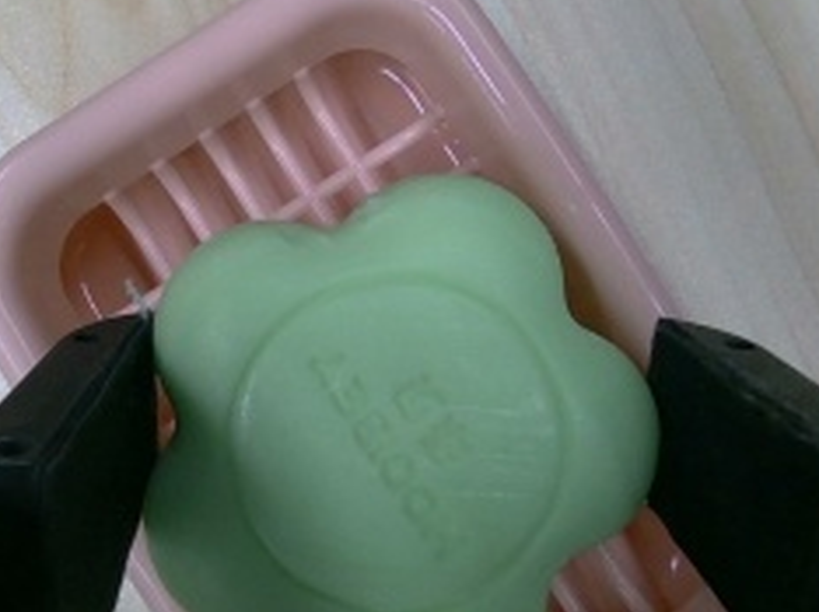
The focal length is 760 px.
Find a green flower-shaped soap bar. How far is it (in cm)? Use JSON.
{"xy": [411, 452], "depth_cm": 8.7}
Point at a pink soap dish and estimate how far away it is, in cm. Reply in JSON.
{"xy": [348, 89], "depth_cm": 12.3}
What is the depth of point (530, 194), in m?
0.111
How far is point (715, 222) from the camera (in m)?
0.138
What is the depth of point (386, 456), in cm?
8.7
